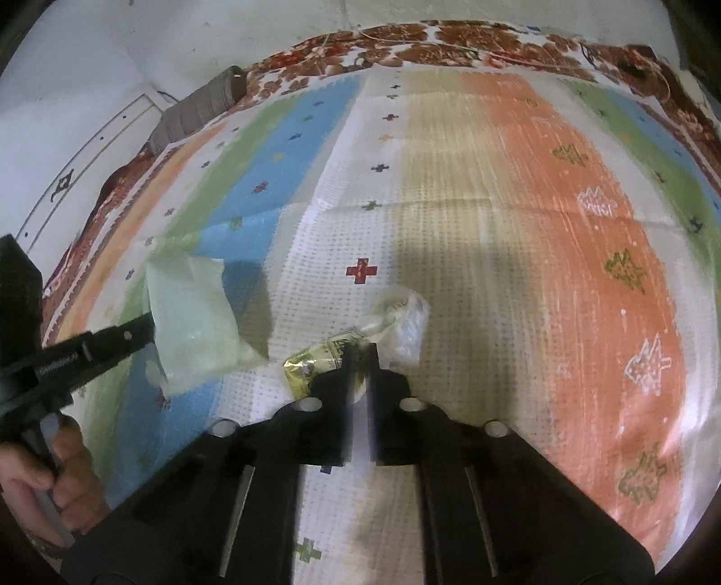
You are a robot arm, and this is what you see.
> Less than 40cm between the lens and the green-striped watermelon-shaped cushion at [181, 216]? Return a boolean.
There isn't a green-striped watermelon-shaped cushion in this view.
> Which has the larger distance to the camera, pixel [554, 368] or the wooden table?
I don't see the wooden table anywhere in the frame.
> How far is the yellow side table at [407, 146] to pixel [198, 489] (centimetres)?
I can't tell, because I don't see any yellow side table.
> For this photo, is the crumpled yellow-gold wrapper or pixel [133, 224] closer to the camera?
The crumpled yellow-gold wrapper is closest.
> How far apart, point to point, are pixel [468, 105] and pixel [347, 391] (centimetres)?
Just about 35.7cm.
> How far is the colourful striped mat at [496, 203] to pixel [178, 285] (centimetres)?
My estimate is 21.2cm.
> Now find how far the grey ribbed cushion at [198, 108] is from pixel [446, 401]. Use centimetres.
The distance is about 99.2cm.
